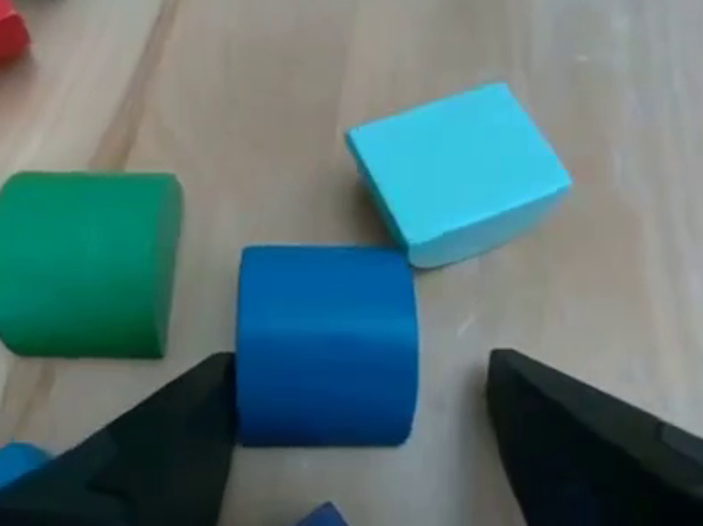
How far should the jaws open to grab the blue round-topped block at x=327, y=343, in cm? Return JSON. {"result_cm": 2.9}
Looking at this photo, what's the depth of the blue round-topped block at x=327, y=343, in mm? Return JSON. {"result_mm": 92}
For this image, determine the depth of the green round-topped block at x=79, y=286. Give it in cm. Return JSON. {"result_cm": 10.1}
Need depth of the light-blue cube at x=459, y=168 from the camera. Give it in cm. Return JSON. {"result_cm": 11.0}
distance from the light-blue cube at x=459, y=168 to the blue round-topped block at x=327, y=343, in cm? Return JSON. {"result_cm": 4.4}
